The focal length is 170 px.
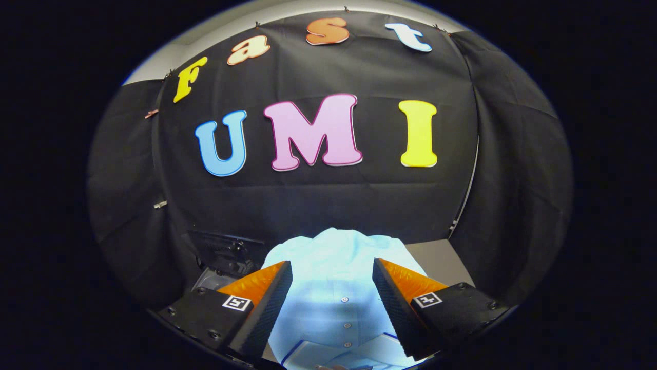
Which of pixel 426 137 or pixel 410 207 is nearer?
pixel 426 137

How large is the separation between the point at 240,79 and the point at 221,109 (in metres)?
0.18

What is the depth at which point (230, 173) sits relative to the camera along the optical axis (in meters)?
0.65

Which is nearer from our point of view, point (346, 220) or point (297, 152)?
point (297, 152)

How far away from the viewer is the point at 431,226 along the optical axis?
26.26 inches

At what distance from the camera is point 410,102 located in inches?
18.85

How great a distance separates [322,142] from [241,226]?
2.021ft

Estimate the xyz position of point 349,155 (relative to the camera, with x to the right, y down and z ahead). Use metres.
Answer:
(0.060, -0.150, 0.589)

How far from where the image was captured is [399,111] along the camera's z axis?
19.75 inches

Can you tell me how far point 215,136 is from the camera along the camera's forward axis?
0.59 metres

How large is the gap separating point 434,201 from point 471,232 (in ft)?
0.91

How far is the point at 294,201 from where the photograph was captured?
673 millimetres

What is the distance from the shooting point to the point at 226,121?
1.850 feet

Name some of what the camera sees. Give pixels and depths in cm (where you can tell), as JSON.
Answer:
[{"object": "grey table", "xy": [436, 257], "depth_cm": 59.0}, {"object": "pale blue button-up shirt", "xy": [333, 287]}]

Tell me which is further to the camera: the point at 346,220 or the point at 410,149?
the point at 346,220

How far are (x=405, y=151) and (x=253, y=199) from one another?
0.66 m

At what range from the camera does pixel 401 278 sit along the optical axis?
10.4cm

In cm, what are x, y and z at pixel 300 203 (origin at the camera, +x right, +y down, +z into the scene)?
(-13.4, 5.3, 67.3)
